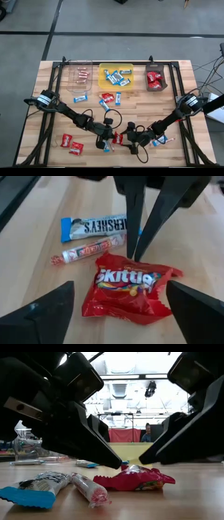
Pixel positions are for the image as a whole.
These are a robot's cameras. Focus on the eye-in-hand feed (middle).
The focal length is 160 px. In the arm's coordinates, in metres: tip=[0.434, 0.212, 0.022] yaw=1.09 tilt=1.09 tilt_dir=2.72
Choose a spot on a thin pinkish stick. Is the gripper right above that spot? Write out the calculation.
Thin pinkish stick: pixel (89, 251)
Spot straight below the gripper: (125, 296)
Gap right in the image ≈ -0.032 m
Gap up in the image ≈ 0.053 m
Image right, in the arm's axes = (cos(yaw), sin(yaw)) = (cos(1.09), sin(1.09)) = (0.462, 0.887)
Image up, in the arm's axes = (-sin(yaw), cos(yaw)) = (-0.887, 0.462)
Move = gap right × image right + gap up × image up = -0.032 × (0.462, 0.887) + 0.053 × (-0.887, 0.462) = (-0.062, -0.004) m
New position = tip + move = (0.434, 0.212) + (-0.062, -0.004) = (0.372, 0.208) m
Distance to move = √((-0.062)² + (-0.004)²) = 0.062 m
Lined up (within 0.02 m)? 0.062 ≥ 0.02, so no
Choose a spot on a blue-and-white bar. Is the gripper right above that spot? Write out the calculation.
Blue-and-white bar: pixel (96, 224)
Spot straight below the gripper: (125, 296)
Gap right in the image ≈ -0.027 m
Gap up in the image ≈ 0.089 m
Image right, in the arm's axes = (cos(yaw), sin(yaw)) = (cos(1.09), sin(1.09)) = (0.462, 0.887)
Image up, in the arm's axes = (-sin(yaw), cos(yaw)) = (-0.887, 0.462)
Move = gap right × image right + gap up × image up = -0.027 × (0.462, 0.887) + 0.089 × (-0.887, 0.462) = (-0.091, 0.017) m
New position = tip + move = (0.434, 0.212) + (-0.091, 0.017) = (0.343, 0.229) m
Distance to move = √((-0.091)² + 0.017²) = 0.093 m
Lined up (within 0.02 m)? 0.093 ≥ 0.02, so no
